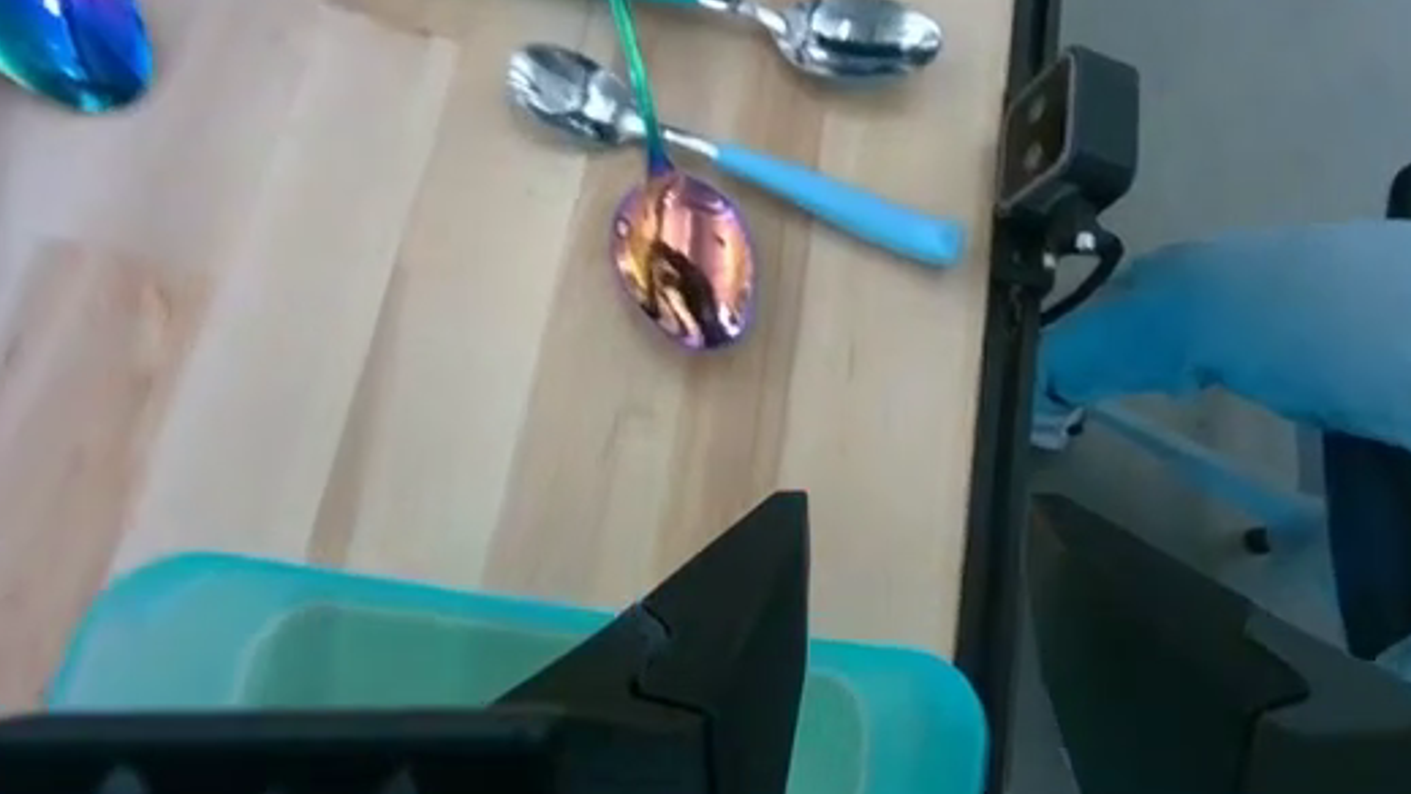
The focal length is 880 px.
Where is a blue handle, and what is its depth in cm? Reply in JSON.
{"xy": [860, 213], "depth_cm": 29.2}
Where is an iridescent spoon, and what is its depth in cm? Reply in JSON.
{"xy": [683, 254], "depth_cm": 26.4}
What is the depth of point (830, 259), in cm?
29.6
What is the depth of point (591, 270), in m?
0.27
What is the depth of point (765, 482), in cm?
27.2
